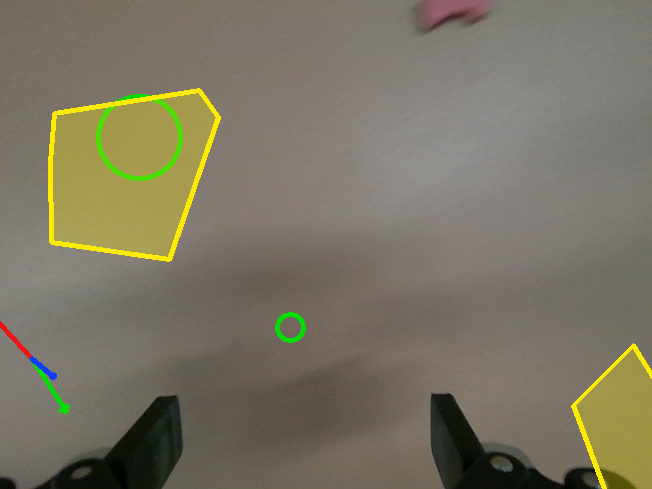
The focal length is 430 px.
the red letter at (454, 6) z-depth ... 22.4 centimetres.
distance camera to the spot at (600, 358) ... 23.3 centimetres.
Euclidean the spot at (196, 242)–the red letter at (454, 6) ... 19.0 centimetres.
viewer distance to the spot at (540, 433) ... 23.8 centimetres.
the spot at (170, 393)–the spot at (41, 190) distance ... 13.9 centimetres.
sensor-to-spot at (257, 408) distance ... 24.7 centimetres.
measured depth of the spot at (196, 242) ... 24.2 centimetres.
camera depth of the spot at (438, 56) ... 22.7 centimetres.
